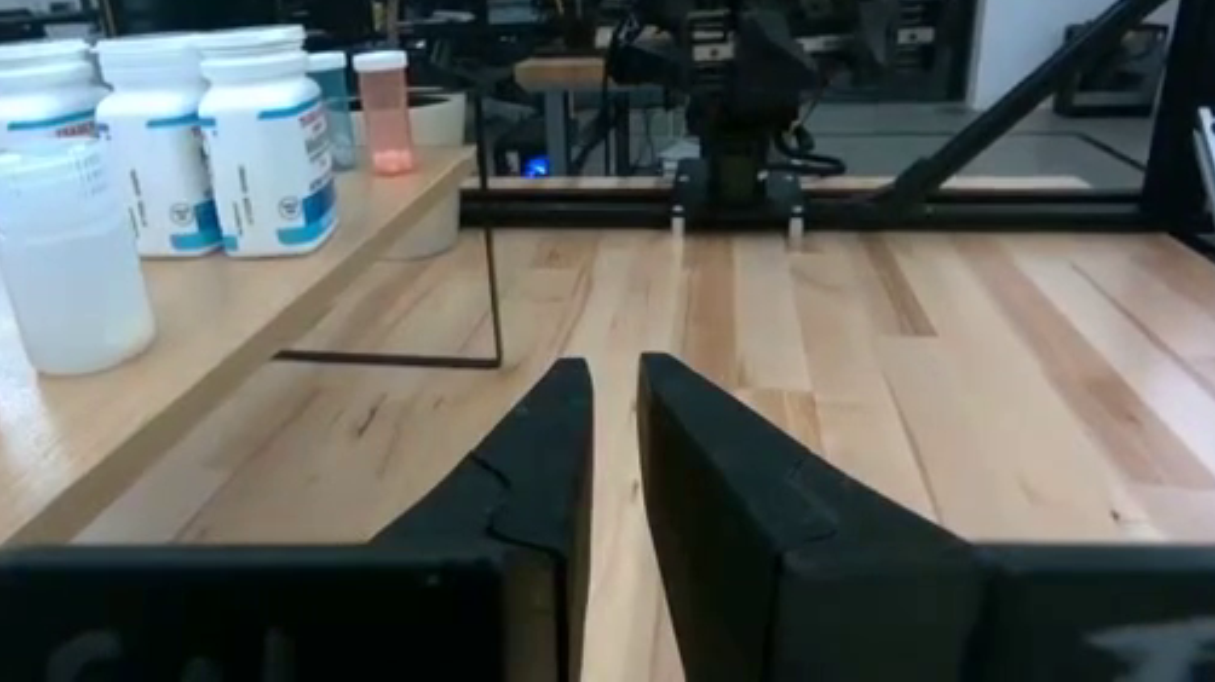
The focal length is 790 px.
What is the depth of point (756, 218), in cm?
72.7
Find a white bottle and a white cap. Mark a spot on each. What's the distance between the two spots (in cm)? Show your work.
White bottle: pixel (151, 66), depth ≈ 28.6 cm
White cap: pixel (42, 182), depth ≈ 20.3 cm
Difference in the image plane ≈ 5.2 cm
Depth difference = 28.6 - 20.3 = 8.3 cm
Straight-line distance = √(difference in the image plane² + depth difference²) = √(5.2² + 8.3²) = 9.8 cm
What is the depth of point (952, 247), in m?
0.67
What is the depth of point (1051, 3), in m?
3.76
